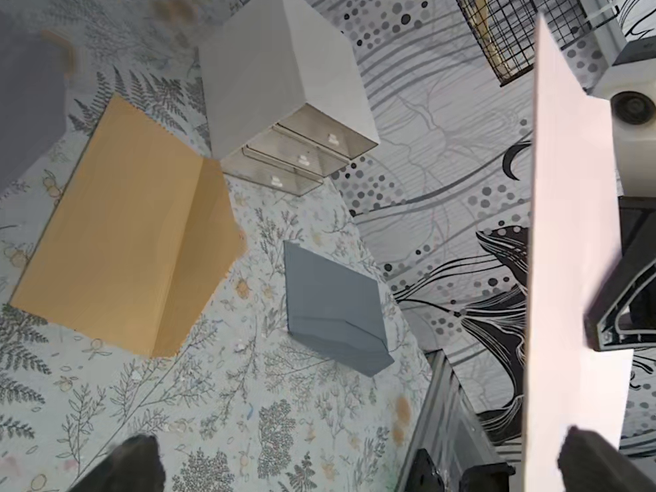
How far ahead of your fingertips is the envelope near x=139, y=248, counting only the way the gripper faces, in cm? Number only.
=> 28
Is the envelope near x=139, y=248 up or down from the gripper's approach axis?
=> down
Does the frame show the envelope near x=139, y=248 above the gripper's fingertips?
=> yes
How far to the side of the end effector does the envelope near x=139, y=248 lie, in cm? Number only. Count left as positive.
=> +19
